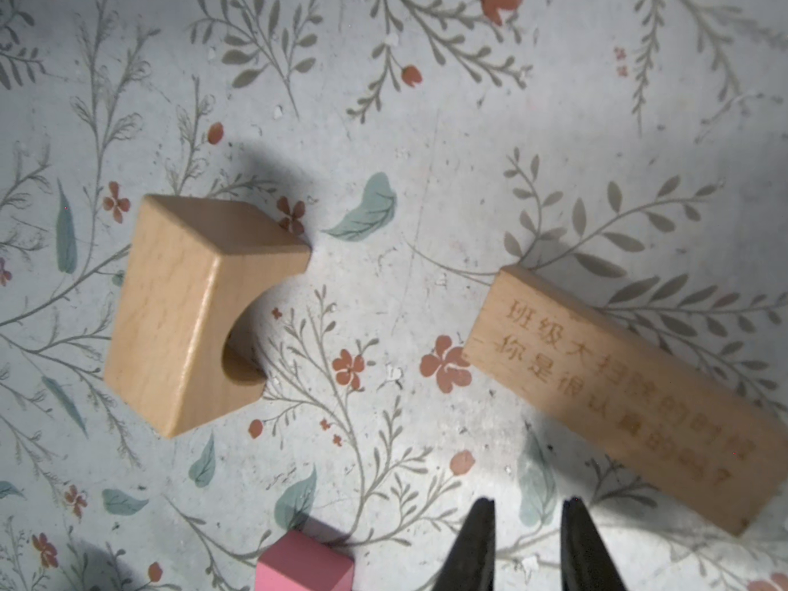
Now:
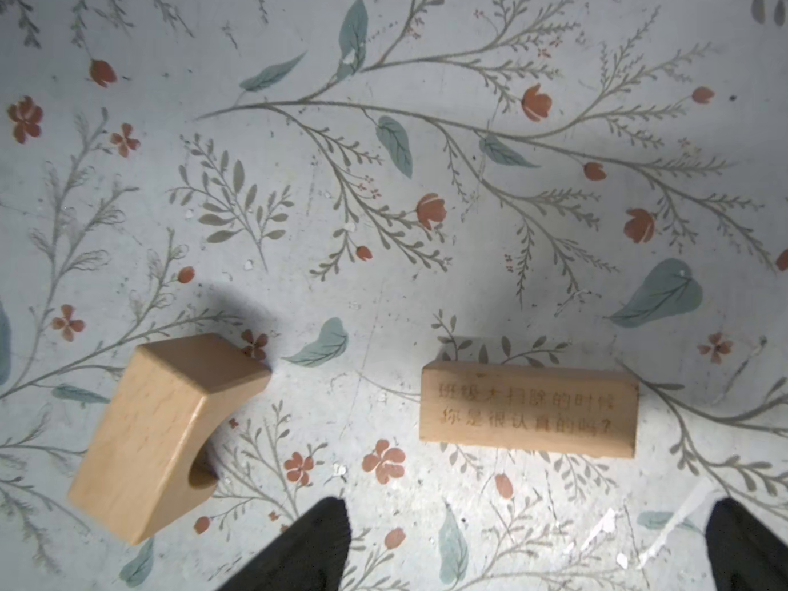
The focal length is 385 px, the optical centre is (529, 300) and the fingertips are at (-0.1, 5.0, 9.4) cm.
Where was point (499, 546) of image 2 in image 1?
[600, 486]
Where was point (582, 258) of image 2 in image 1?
[749, 35]
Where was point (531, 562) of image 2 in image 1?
[645, 512]
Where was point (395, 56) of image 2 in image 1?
out of view
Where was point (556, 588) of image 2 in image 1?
[682, 553]
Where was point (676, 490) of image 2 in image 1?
out of view
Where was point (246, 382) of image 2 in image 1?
[275, 253]
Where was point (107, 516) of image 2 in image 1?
[140, 402]
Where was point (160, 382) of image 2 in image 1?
[170, 239]
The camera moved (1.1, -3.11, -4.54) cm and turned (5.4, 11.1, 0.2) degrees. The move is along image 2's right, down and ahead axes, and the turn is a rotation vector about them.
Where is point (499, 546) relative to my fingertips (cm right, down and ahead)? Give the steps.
In image 1: (600, 486)
Lens distortion: small
Corrected for the turn = (600, 486) rotated by (-5.4, -11.1, -0.2) degrees = (527, 529)
Disparity in x = 527 - 499 = 28 px
Pixels from centre = 527 - 529 = -2 px
Depth = (focal length × move right - pixels from centre × move ahead) / disparity = (385 × 1.1 - (-2) × (-4.54)) / 28 = (423.5 - 9.08) / 28 = 414.42 / 28 = 14.8 cm
Right of the camera ≈ -1.1 cm
Down from the camera ≈ 8.9 cm
From the fingertips = (right, down, depth) - fingertips = (-1.1, 8.9, 14.8) - (-0.1, 5.0, 9.4) = (-1.0, 3.9, 5.4) cm
If I closed now, would that point be between the fingertips? no
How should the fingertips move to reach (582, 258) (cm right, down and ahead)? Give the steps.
In image 1: (749, 35)
Lens distortion: small
Corrected for the turn = (749, 35) rotated by (-5.4, -11.1, -0.2) degrees = (649, 103)
Disparity in y = 103 - 258 = -155 px
Pixels from centre = 103 - 300 = -197 px
Depth = (focal length × move down - pixels from centre × move ahead) / disparity = (385 × (-3.11) - (-197) × (-4.54)) / (-155) = (-1197.35 - 894.38) / (-155) = -2091.73 / (-155) = 13.5 cm
Right of the camera = (x - centre x) × depth / focal length = (582 - 529) × 13.5 / 385 = 1.9 cm
Down from the camera = (y - centre y) × depth / focal length = (258 - 300) × 13.5 / 385 = -1.5 cm
From the fingertips = (right, down, depth) - fingertips = (1.9, -1.5, 13.5) - (-0.1, 5.0, 9.4) = (2.0, -6.5, 4.1) cm
If I closed now, would that point be between the fingertips? no
